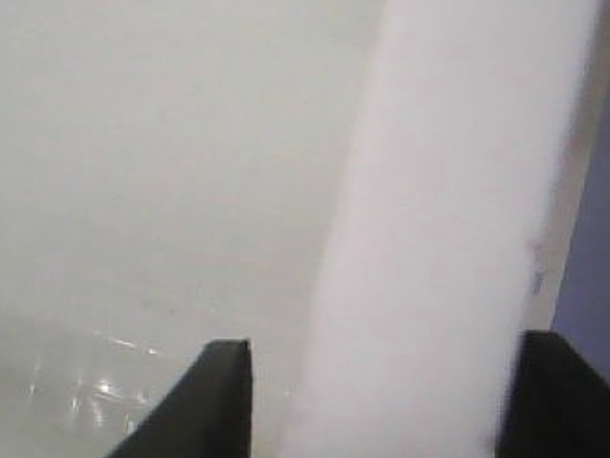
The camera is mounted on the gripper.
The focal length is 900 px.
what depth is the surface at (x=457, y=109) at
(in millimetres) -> approx. 86 mm
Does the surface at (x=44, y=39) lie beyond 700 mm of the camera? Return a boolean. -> false
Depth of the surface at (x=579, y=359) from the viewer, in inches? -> approx. 4.2 in
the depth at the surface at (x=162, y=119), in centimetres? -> approx. 30.8 cm
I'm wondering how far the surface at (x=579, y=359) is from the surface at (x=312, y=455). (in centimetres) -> approx. 4.0 cm
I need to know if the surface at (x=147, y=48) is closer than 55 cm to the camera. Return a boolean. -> true
